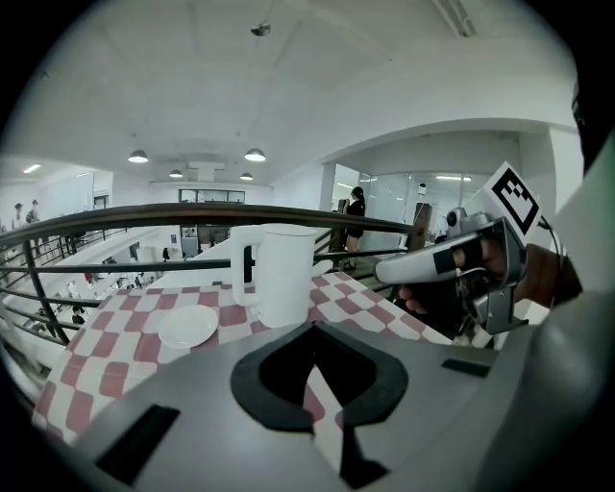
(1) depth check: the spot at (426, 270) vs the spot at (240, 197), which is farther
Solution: The spot at (240, 197).
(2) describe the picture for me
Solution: A wide-angle gripper view shows a white pitcher and a small white plate on a checkered tablecloth, with another handheld gripper device on the right and a railing and people behind.
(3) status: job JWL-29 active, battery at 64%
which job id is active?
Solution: The active job is JWL-29.
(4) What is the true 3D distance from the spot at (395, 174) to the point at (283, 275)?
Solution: 442.0 cm.
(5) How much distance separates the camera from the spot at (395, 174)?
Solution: 336.3 cm.
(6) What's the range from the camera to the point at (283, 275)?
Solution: 29.0 cm.
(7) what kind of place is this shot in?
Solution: It's indoors, on an upper level with a railing overlooking a large white-walled space.
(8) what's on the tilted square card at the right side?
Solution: It has a black and white fiducial-style marker printed on it.
